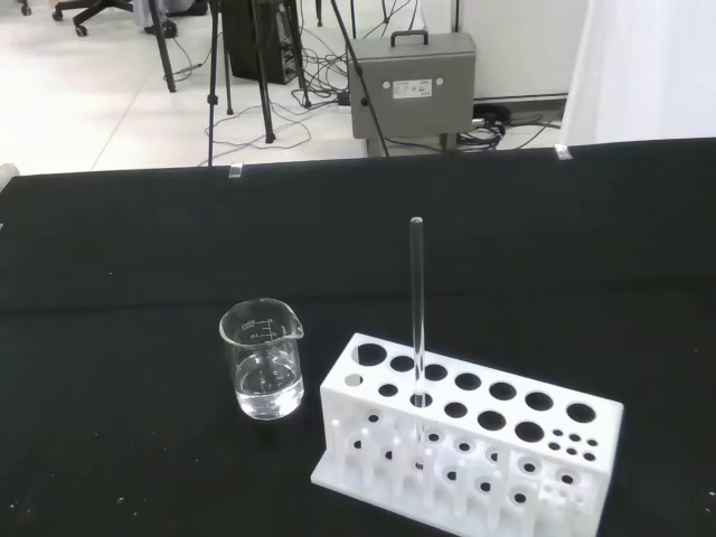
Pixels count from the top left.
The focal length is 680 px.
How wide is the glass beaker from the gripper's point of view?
I'd put it at 62 millimetres.
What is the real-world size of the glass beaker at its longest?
Approximately 113 millimetres.
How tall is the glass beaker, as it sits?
It stands 99 millimetres high.
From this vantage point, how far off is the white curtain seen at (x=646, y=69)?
That's 1700 millimetres.
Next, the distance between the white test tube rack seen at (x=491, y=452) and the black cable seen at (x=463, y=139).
approx 2300 millimetres
